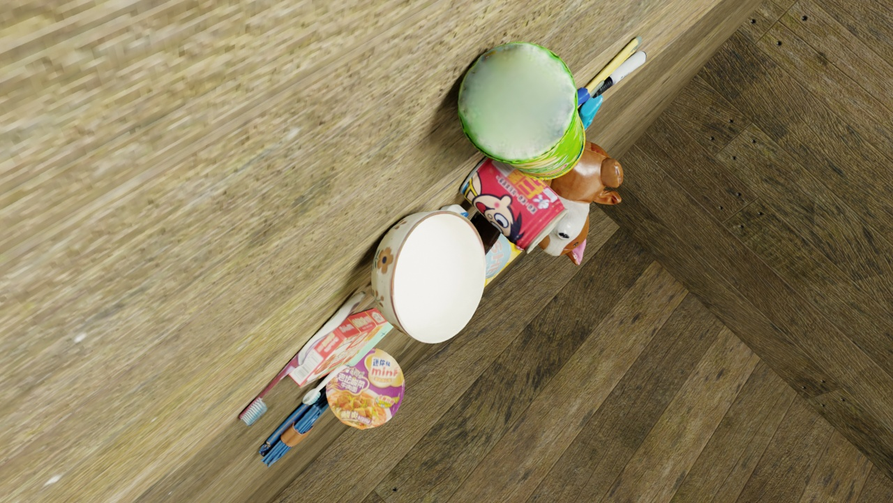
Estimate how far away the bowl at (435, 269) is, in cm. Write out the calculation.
Opposite edges: (428, 211), (428, 343)
Real span across the line of sight ≈ 11.6 cm
Apparent span = 343 − 211 = 132 px
Focal length ≈ 640 px
Distance = focal length × real span ÷ apparent span = 640 × 11.6 ÷ 132 = 56.2 cm
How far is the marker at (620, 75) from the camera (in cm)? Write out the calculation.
Opposite edges: (591, 93), (646, 54)
Real span across the line of sight ≈ 8.6 cm
Apparent span = √((646 − 591)² + (93 − 54)²) = 67 px
Distance = focal length × real span ÷ apparent span = 640 × 8.6 ÷ 67 = 82.1 cm
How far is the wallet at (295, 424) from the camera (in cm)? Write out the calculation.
Opposite edges: (326, 395), (262, 461)
Real span across the line of sight ≈ 14.3 cm
Apparent span = √((326 − 262)² + (461 − 395)²) = 92 px
Distance = focal length × real span ÷ apparent span = 640 × 14.3 ÷ 92 = 99.5 cm
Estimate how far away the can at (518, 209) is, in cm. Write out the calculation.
Opposite edges: (477, 163), (549, 232)
Real span across the line of sight ≈ 10.0 cm
Apparent span = √((549 − 477)² + (232 − 163)²) = 100 px
Distance = focal length × real span ÷ apparent span = 640 × 10.0 ÷ 100 = 64.0 cm
